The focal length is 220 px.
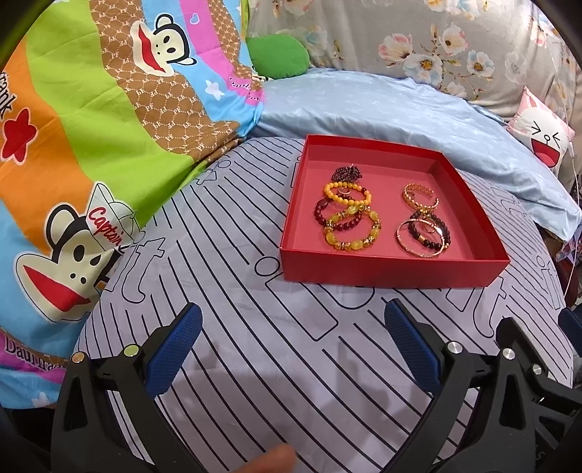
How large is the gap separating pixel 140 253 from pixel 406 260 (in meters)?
0.30

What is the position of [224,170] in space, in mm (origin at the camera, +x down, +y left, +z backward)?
(-113, 114, -362)

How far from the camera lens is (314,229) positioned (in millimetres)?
257

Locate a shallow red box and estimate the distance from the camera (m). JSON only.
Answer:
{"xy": [393, 269], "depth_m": 0.175}

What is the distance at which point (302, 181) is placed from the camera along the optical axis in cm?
29.1

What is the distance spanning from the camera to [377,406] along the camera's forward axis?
13.0 centimetres

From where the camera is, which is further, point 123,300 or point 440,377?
point 123,300

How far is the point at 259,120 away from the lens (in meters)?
0.48

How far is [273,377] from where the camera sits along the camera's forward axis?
15.4cm

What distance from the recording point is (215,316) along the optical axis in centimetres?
19.1

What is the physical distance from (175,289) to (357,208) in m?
0.23

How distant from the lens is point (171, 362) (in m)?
0.07

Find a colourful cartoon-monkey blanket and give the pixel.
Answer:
[91,146]

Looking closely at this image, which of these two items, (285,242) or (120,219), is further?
(120,219)

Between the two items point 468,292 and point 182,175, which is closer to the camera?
point 468,292

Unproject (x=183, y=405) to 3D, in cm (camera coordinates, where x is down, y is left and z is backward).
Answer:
(14.2, 9.1, -13.2)

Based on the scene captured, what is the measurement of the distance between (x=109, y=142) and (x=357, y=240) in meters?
0.38

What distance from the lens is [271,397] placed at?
0.14 meters

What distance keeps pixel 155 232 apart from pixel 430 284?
13.18 inches
